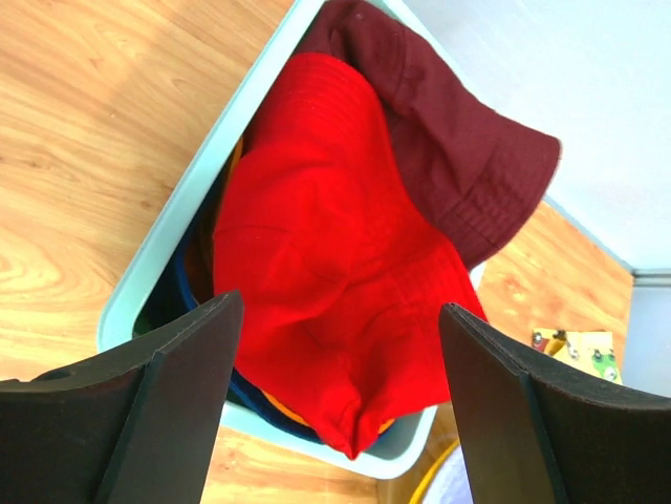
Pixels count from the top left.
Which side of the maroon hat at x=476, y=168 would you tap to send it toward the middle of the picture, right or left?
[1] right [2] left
1
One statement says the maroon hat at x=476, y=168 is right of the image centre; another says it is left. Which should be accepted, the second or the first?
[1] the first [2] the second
1
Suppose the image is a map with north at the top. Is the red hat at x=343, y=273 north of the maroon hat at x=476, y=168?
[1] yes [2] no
2
